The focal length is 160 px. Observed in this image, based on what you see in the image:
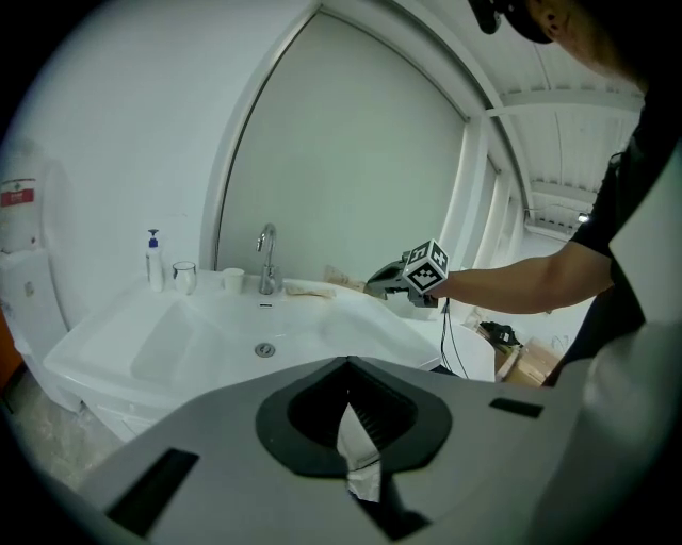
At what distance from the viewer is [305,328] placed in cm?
60.9

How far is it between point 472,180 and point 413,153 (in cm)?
64.8

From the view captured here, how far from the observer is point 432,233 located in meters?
1.223

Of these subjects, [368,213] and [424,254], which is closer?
[424,254]

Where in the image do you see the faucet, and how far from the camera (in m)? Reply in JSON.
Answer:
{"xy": [266, 258], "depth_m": 0.532}

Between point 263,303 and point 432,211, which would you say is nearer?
point 263,303

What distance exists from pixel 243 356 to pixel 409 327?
0.604 metres

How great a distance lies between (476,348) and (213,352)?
1.658 metres

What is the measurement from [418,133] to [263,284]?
1344 millimetres

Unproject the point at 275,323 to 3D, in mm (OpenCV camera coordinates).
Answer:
(-250, 177, 553)

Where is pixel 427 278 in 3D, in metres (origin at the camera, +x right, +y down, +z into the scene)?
(0.166, 0.007, 0.296)

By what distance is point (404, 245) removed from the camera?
1118 millimetres

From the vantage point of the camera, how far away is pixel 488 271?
0.277 metres

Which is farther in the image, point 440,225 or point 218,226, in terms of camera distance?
point 440,225

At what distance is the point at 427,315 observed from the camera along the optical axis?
1348mm

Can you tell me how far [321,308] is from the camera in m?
0.640

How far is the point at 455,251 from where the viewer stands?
3.909 feet

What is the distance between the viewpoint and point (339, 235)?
87.1 cm
